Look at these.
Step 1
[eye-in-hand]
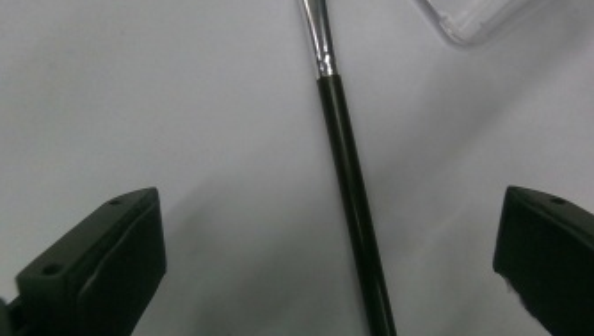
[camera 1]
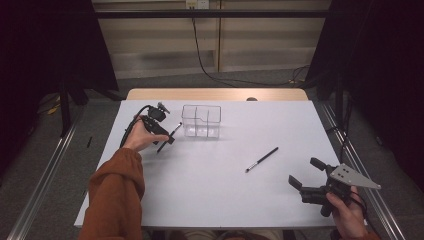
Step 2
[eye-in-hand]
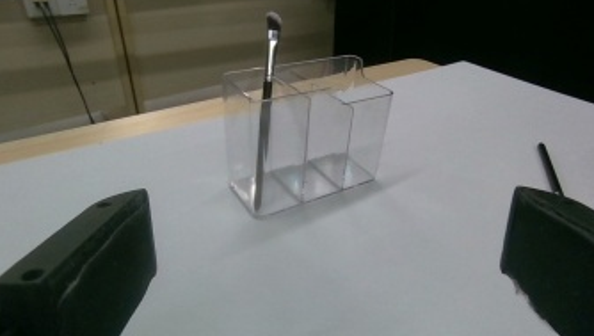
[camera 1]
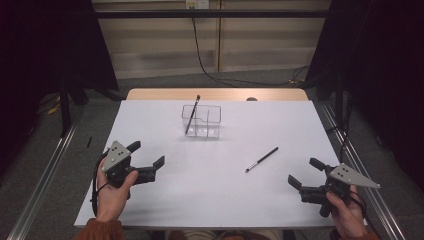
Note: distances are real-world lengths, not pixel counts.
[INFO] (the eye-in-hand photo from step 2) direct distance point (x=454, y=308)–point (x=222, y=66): 1565 mm
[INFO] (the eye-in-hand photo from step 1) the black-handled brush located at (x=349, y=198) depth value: 115 mm
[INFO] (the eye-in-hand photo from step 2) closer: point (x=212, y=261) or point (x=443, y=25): point (x=212, y=261)
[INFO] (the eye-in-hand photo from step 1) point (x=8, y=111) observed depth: 113 mm
